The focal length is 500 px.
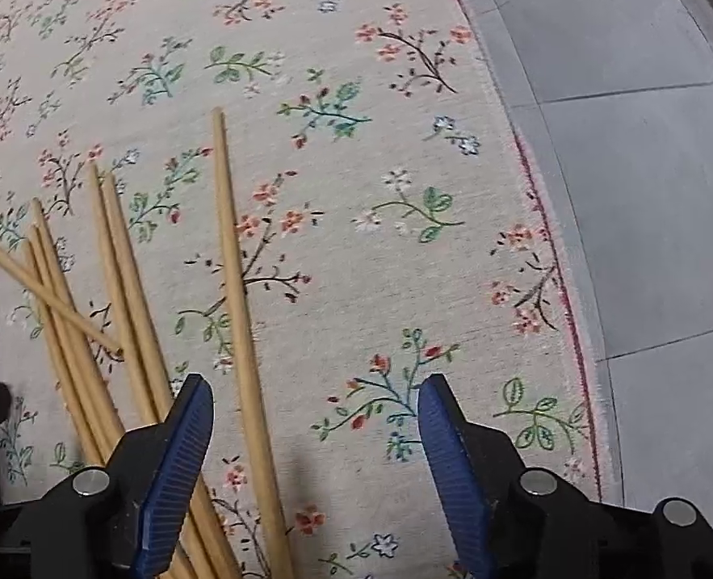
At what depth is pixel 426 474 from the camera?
0.162m

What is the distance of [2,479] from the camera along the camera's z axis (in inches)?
7.91

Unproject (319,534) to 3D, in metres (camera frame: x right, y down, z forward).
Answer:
(-0.012, 0.089, 0.165)

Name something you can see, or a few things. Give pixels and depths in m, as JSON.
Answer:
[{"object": "flower-printed tablecloth", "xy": [318, 77], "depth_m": 0.215}]

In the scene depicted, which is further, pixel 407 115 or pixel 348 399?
pixel 407 115

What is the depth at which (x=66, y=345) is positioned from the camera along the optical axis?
8.13 inches

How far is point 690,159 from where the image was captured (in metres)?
0.470

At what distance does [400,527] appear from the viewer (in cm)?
15.9

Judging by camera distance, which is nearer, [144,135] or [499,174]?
[499,174]

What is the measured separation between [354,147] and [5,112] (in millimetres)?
261

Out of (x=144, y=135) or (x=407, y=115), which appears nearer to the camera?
(x=407, y=115)

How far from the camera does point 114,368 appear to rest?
0.202 meters

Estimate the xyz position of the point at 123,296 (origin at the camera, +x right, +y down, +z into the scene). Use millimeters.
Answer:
(-105, 4, 209)

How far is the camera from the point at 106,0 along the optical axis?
27.1cm

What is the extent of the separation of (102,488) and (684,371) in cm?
52.1

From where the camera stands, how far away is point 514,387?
16.2 centimetres

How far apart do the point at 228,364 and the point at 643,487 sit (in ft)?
1.435

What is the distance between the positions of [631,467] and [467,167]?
39.5cm
